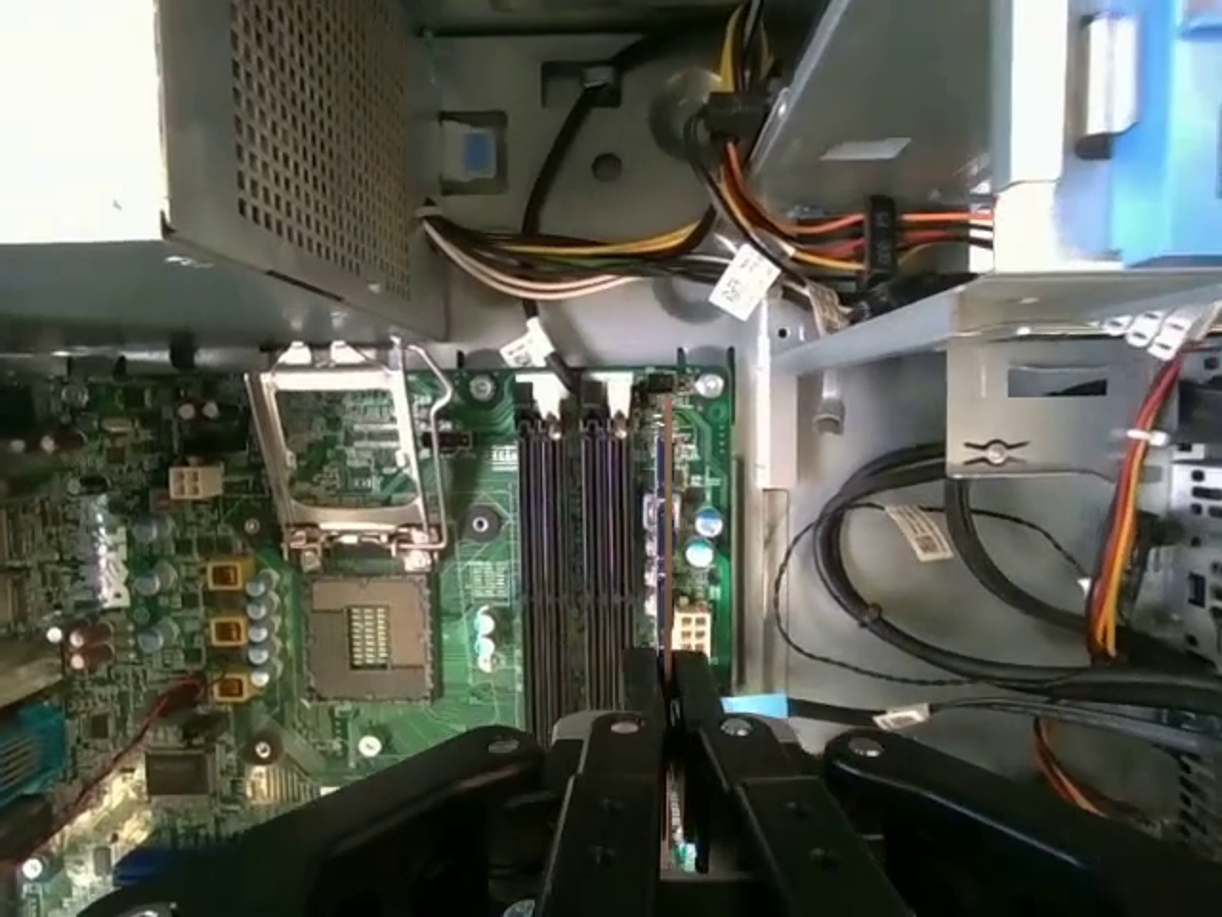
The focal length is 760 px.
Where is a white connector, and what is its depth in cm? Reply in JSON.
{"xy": [193, 482], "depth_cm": 23.2}
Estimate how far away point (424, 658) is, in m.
0.243
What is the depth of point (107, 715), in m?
0.249
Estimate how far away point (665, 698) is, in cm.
14.9
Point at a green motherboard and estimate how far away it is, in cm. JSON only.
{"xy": [319, 667], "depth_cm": 24.4}
